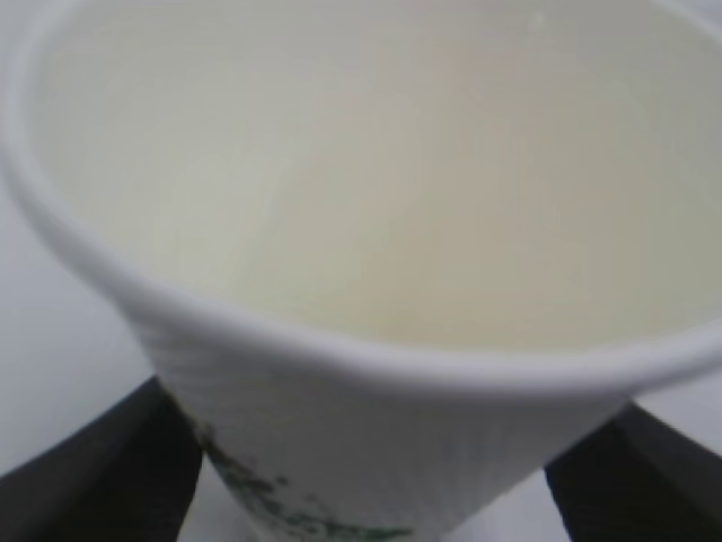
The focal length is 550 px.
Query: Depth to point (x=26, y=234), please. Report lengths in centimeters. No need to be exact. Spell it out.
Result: Eighteen centimetres
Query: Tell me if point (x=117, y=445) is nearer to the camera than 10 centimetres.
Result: Yep
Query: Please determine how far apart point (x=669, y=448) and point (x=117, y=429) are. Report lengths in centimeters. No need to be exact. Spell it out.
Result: Eight centimetres
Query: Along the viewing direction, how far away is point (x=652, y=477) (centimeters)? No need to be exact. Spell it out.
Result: Seven centimetres
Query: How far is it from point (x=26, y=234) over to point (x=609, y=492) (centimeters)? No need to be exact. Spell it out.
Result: Eighteen centimetres
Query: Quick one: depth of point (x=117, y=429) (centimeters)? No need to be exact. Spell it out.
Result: Eight centimetres
